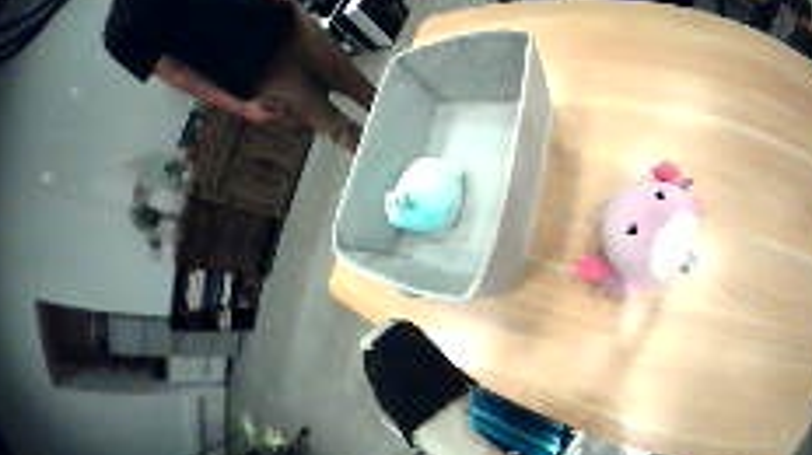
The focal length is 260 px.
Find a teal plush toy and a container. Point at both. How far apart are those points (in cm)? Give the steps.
Teal plush toy: pixel (425, 194), depth ≈ 37.9 cm
Container: pixel (491, 71), depth ≈ 36.5 cm
Offset across the image ≈ 21.8 cm
Depth offset = 37.9 − 36.5 = 1.4 cm
Total distance = √(offset across the image² + depth offset²) = √(21.8² + 1.4²) = 21.8 cm
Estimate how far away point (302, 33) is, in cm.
76.7
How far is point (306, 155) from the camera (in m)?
2.220
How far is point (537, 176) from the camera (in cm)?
34.1
